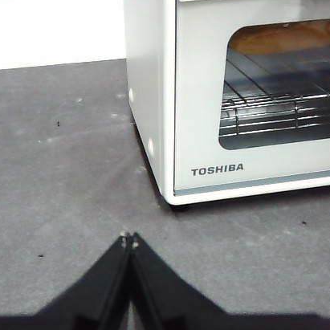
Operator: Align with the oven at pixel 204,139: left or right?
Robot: right
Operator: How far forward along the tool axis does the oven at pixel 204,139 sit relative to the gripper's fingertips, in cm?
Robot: 13.5
